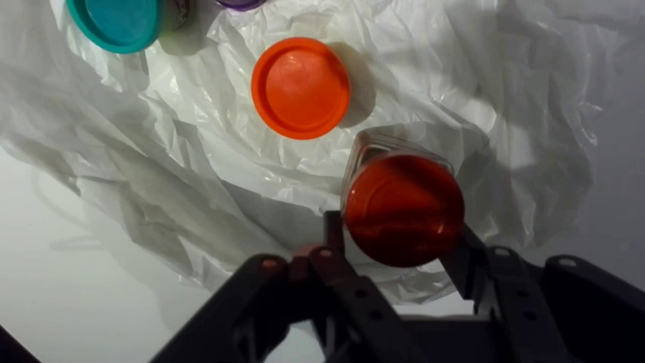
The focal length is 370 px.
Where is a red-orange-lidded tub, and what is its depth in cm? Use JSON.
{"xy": [301, 90], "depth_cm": 19.2}
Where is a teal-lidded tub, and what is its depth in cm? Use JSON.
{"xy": [121, 22], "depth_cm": 19.3}
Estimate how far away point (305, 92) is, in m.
0.19
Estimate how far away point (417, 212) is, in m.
0.14
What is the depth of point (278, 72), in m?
0.19
